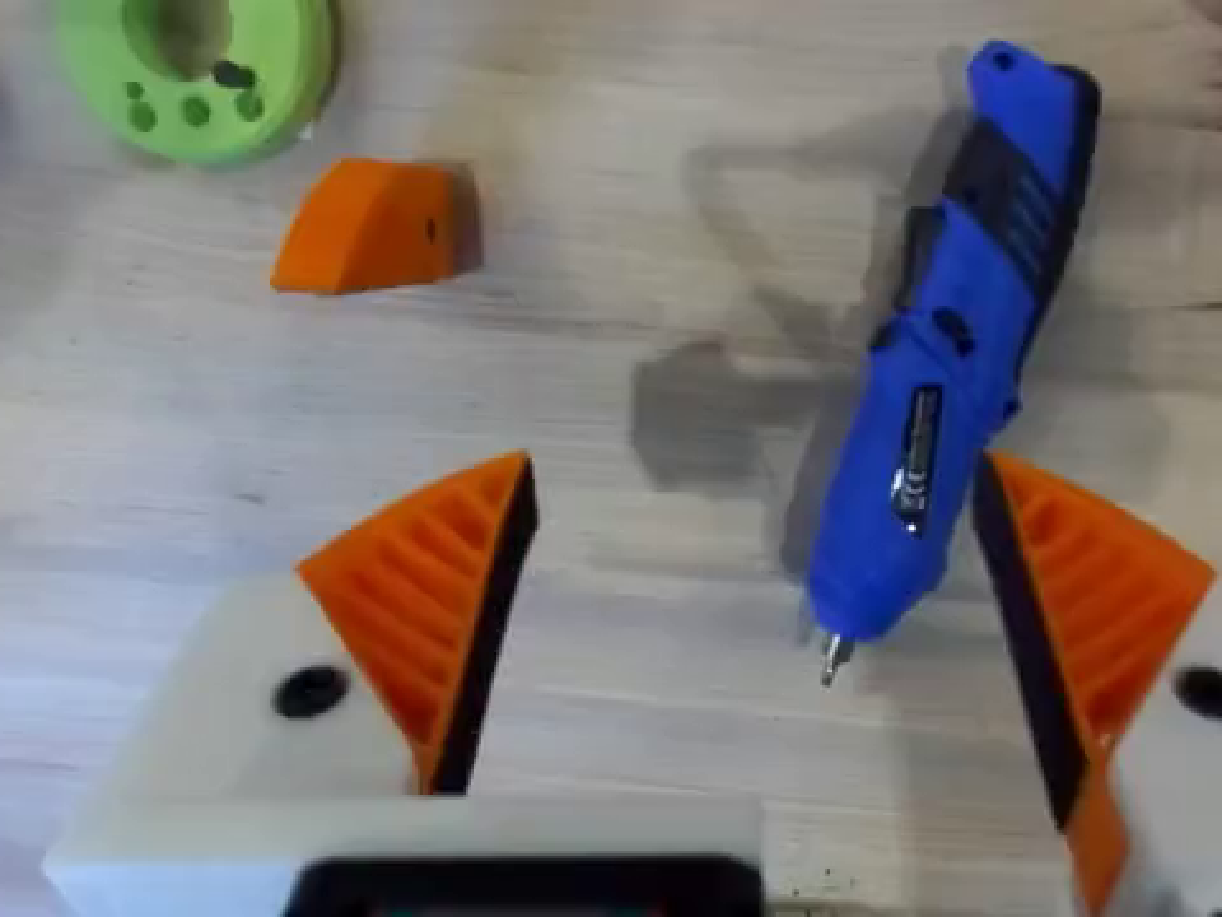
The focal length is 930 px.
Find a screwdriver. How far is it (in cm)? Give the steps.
Position in the image: (943, 434)
Opposite edges: (855, 642), (1045, 61)
Size in pixels = sqrt((1045 - 855)^2 + (642 - 61)^2) = 611 px
True size: about 19.9 cm
Depth = focal length * true size / size in pixels = 930 * 19.9 / 611 = 30.3 cm
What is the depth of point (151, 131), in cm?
32.0
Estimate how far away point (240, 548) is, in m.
0.371
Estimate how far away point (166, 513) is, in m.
0.369
